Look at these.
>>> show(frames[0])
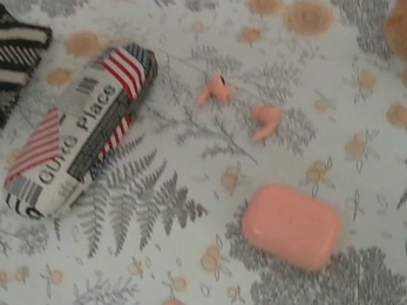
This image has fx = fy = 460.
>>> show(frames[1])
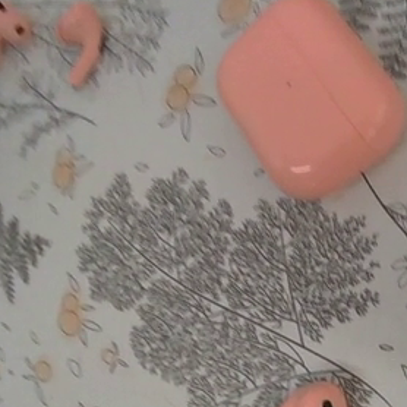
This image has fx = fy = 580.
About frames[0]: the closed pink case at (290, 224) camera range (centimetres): 29.8
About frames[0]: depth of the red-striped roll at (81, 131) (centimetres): 34.4
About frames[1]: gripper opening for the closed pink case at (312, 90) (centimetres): 4.2
